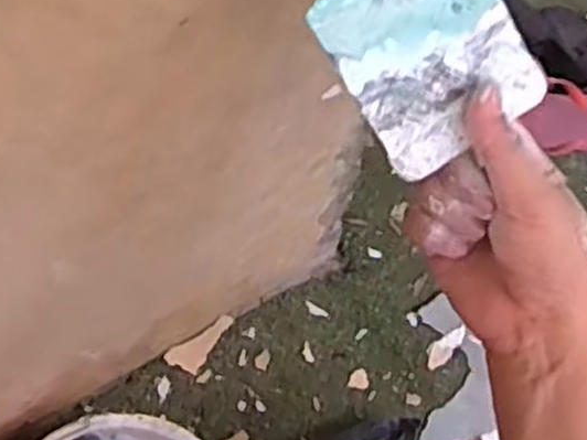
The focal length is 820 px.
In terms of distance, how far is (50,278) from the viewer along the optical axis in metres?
0.656

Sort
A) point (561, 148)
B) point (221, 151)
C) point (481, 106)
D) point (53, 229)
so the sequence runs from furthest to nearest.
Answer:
point (561, 148) → point (221, 151) → point (53, 229) → point (481, 106)

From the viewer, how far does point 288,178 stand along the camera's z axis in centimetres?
79.5

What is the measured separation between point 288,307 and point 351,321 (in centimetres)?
7.8

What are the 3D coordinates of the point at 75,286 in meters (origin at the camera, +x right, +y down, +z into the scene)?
(-0.189, 0.057, 0.692)

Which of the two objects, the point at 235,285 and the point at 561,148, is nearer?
the point at 235,285

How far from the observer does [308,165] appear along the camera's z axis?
79.8cm

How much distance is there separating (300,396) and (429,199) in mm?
571

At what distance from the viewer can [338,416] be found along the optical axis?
0.975 m

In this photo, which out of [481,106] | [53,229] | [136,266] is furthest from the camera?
[136,266]

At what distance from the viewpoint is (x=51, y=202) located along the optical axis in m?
0.573

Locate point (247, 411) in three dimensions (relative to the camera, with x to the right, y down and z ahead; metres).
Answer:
(-0.056, 0.228, 0.966)

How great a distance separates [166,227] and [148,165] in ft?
0.371

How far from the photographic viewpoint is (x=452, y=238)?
18.21 inches

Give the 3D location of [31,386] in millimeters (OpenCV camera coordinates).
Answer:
(-276, 175, 827)

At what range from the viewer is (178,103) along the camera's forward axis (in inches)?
22.44

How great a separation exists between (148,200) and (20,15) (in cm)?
25.9

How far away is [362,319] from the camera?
103.1cm

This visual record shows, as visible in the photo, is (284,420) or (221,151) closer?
(221,151)

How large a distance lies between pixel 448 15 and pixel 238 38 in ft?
0.579

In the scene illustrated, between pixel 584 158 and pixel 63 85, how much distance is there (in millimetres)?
871

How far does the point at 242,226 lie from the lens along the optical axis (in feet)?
2.692
